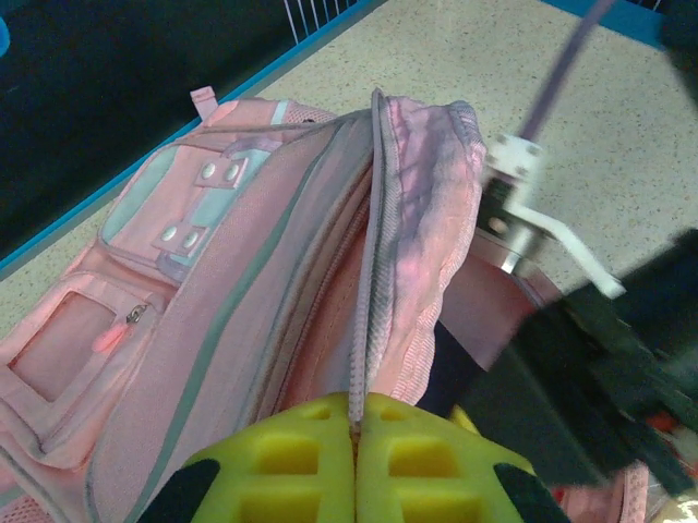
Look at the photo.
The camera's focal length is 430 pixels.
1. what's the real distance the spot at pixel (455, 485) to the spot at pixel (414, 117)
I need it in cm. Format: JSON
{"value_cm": 11.7}
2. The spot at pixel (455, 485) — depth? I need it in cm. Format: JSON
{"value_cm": 5.8}
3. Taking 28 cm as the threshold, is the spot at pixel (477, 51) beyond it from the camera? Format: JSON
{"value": true}
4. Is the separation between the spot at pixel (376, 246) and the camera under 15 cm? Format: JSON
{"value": true}
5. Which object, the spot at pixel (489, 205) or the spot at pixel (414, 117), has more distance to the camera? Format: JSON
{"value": "spot at pixel (489, 205)"}
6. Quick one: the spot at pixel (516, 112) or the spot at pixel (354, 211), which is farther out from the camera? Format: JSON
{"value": "spot at pixel (516, 112)"}
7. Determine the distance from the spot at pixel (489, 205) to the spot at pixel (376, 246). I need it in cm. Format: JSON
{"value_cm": 9.4}
